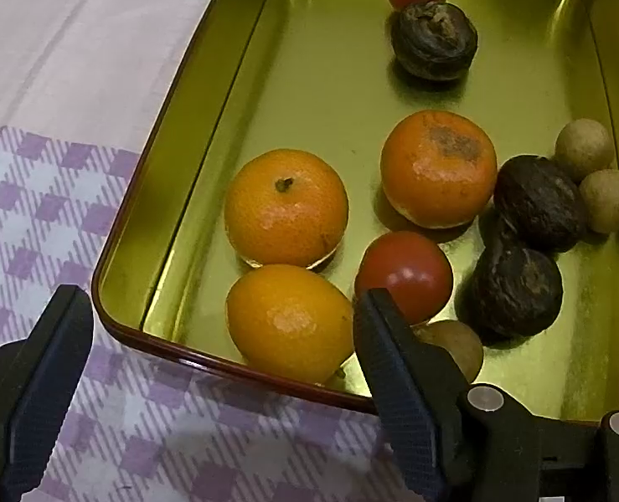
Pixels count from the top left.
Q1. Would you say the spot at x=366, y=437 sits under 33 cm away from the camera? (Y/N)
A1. Y

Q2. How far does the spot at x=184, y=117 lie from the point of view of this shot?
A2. In this image, the depth of the spot at x=184, y=117 is roughly 16.9 cm.

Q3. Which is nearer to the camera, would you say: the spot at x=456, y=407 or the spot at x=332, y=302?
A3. Of the spot at x=456, y=407 and the spot at x=332, y=302, the camera is closer to the spot at x=456, y=407.

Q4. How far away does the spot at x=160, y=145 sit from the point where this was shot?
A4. The spot at x=160, y=145 has a depth from the camera of 15.4 cm.

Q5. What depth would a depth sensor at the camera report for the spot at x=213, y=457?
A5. In camera coordinates, the spot at x=213, y=457 has a depth of 15.9 cm.

